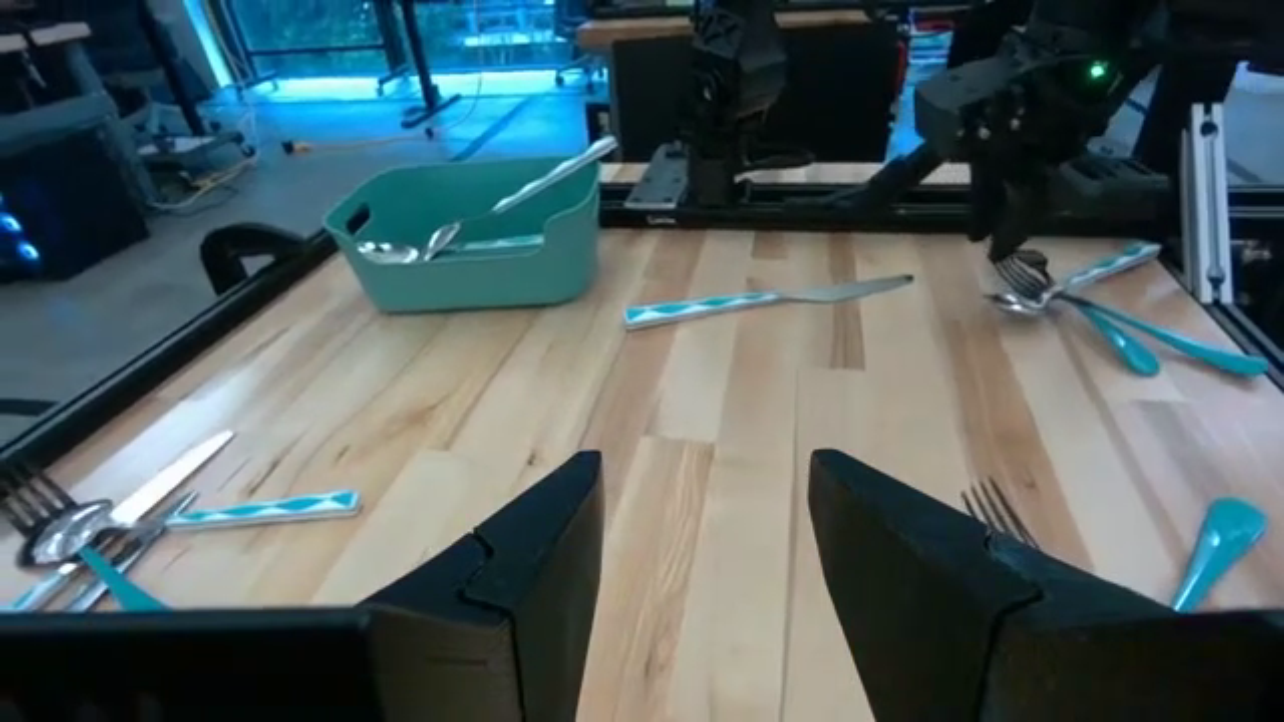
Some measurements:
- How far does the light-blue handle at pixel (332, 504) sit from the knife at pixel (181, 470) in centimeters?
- 11.7 cm
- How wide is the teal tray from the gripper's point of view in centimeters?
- 19.3 cm
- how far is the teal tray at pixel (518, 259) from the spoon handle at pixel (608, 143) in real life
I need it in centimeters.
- 14.3 cm
